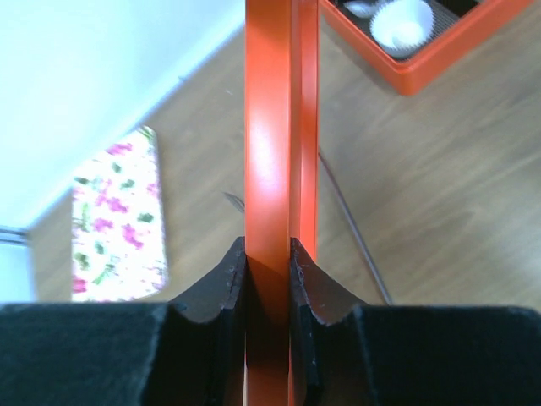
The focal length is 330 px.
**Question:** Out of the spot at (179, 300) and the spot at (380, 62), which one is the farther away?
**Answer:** The spot at (380, 62)

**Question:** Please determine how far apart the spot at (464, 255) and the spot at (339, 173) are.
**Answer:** 16.3 cm

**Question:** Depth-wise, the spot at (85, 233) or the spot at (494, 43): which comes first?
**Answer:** The spot at (494, 43)

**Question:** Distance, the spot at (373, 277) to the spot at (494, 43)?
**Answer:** 29.1 cm

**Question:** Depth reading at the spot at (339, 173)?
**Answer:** 40.8 cm

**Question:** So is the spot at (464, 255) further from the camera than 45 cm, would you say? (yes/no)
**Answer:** No

